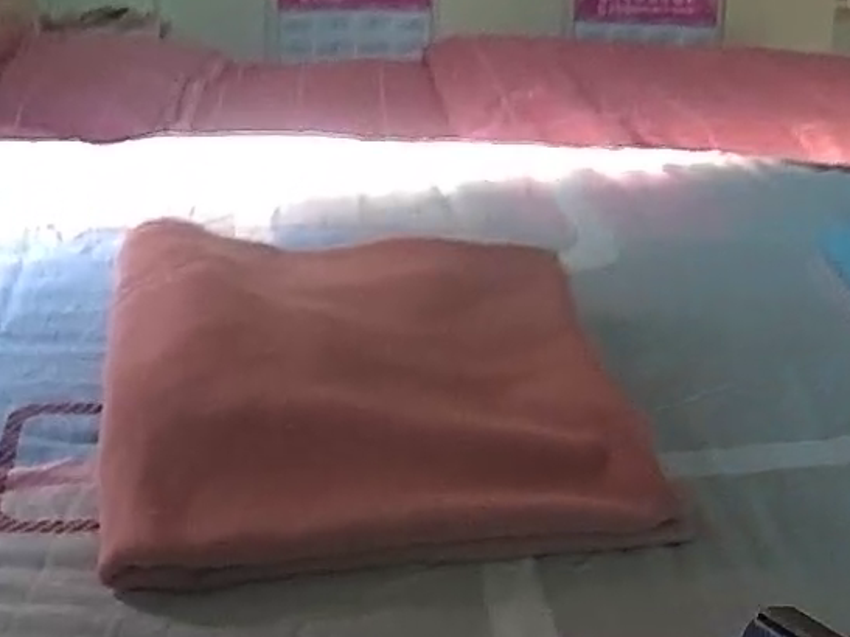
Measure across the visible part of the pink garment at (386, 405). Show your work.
True size ≈ 26.0 cm
Endpoints: (104, 405), (630, 405)
Size in pixels = 630 - 104 = 526 px
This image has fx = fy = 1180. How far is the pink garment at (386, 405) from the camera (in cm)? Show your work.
Depth = focal length × true size / size in pixels = 1180 × 26.0 / 526 = 58.3 cm
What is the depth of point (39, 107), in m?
1.907
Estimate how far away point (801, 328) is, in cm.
67.5
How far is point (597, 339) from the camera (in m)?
0.657
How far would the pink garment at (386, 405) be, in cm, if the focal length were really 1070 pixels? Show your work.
Depth = focal length × true size / size in pixels = 1070 × 26.0 / 526 = 52.9 cm
